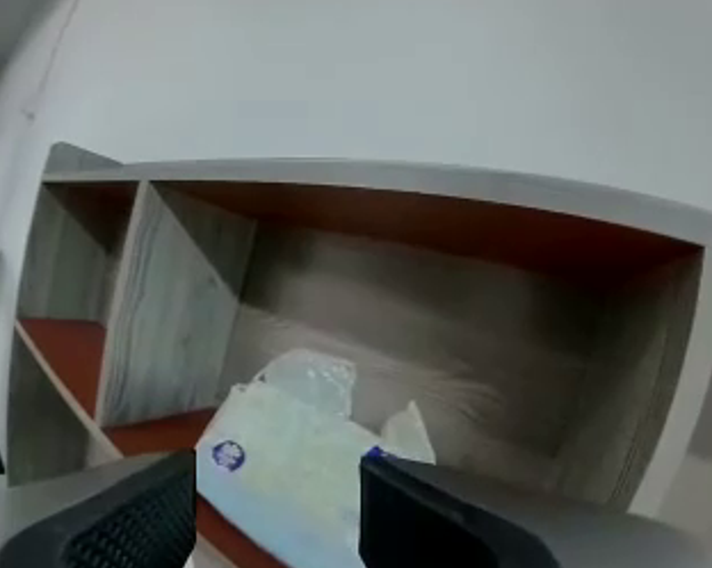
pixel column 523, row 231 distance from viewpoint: 15.7cm
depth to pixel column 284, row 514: 17.4cm
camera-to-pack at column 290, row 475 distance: 18.7cm
